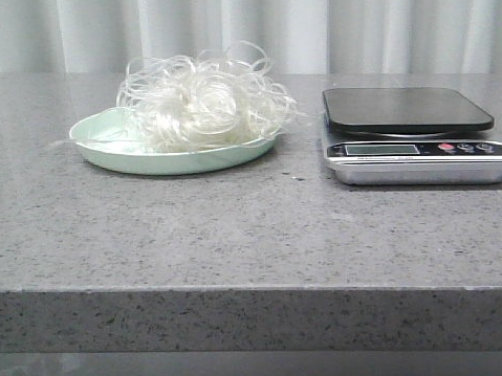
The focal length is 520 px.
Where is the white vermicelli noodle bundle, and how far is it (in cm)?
(226, 96), 39.6 cm
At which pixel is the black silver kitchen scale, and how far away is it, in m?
(376, 136), 0.420 m
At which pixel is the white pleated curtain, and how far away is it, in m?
(27, 18), 0.855 m
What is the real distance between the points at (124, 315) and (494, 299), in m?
0.19
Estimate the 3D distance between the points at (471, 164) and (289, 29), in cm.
57.4
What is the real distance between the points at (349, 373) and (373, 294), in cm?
6.8
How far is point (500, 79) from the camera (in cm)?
92.0
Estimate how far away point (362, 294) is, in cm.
25.9
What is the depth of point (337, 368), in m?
0.30
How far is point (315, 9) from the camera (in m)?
0.81
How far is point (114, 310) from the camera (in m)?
0.26
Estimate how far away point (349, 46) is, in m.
0.91
